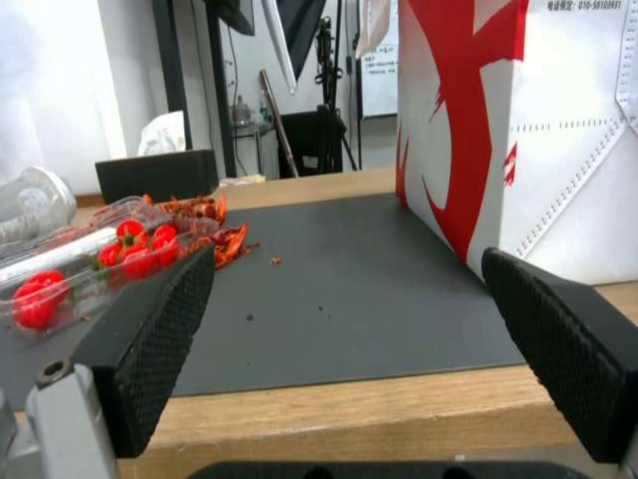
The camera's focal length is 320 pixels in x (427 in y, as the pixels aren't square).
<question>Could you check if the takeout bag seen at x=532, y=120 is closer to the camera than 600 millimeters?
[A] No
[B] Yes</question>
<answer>[B] Yes</answer>
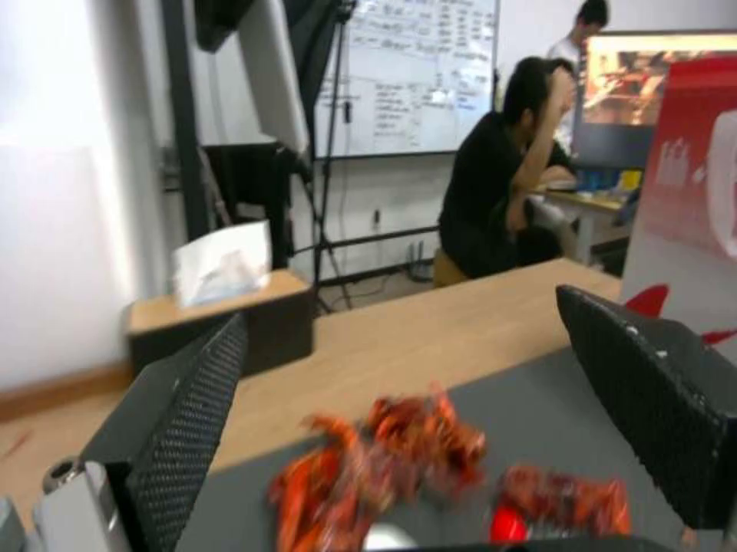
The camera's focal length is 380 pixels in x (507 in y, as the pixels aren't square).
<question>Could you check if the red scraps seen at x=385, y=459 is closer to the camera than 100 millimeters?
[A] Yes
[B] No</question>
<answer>[B] No</answer>
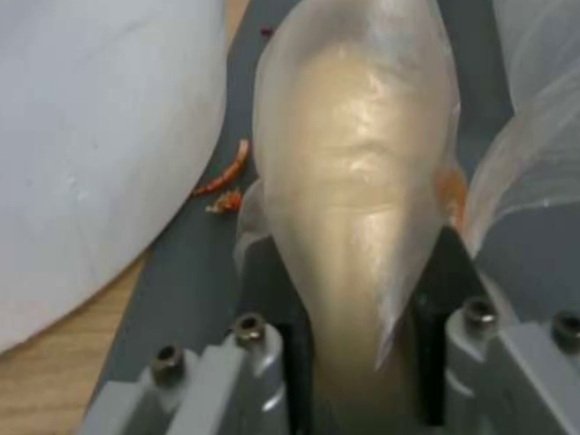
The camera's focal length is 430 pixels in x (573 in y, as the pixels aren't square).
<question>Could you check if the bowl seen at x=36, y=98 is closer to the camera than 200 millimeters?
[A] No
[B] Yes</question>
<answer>[B] Yes</answer>
